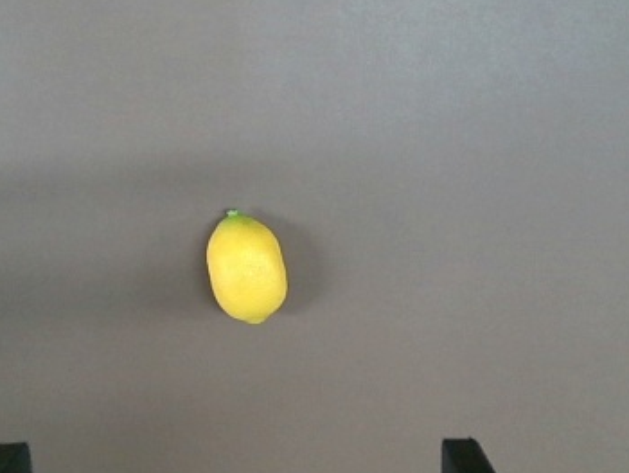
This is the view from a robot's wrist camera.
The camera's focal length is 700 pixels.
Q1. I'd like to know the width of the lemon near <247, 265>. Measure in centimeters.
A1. 5.9 centimeters.

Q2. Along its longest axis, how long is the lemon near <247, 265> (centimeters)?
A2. 9.0 centimeters.

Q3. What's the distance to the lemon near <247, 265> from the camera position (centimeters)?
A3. 53.4 centimeters.

